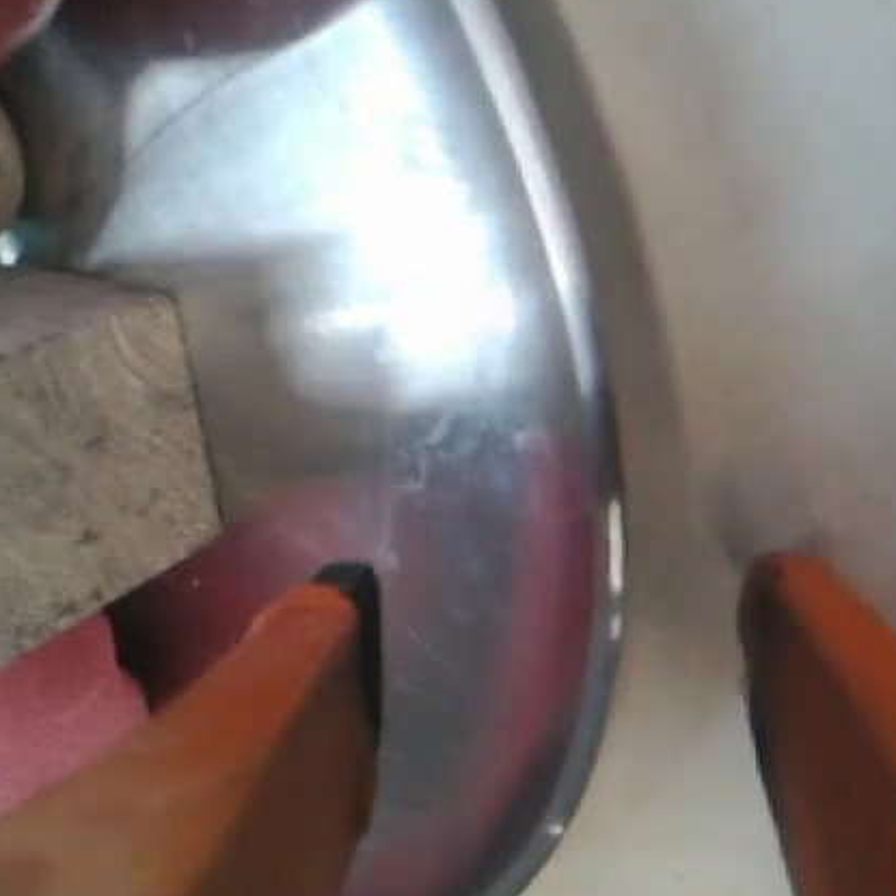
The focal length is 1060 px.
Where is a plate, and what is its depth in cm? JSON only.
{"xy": [365, 292], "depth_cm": 15.1}
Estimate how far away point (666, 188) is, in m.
0.123
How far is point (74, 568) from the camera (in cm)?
16.8
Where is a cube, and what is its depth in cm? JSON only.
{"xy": [33, 445], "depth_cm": 15.9}
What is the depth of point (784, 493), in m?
0.129
